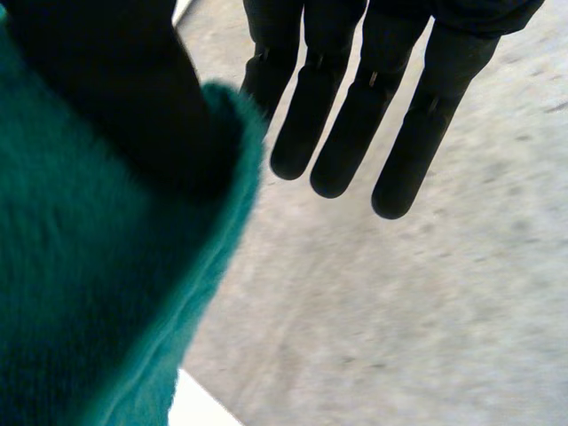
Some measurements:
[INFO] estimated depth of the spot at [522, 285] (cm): 40.3
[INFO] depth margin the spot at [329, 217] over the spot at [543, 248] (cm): 11.4
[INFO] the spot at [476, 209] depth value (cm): 44.8
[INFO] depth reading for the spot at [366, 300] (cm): 46.6
